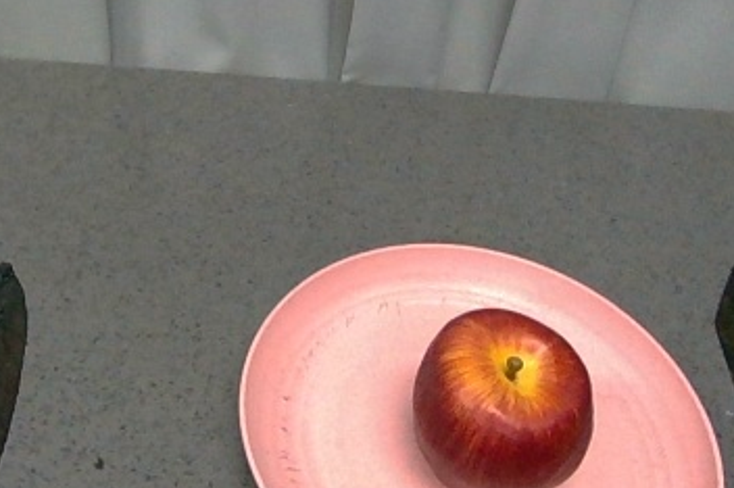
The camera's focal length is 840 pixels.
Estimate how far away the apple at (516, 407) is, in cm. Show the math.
True size ≈ 7.5 cm
Endpoints: (413, 407), (591, 407)
Size in pixels = 591 - 413 = 178 px
Distance = focal length * true size / size in pixels = 840 * 7.5 / 178 = 35.4 cm
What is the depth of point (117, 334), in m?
0.460
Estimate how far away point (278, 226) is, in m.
0.545
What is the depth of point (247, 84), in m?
0.699
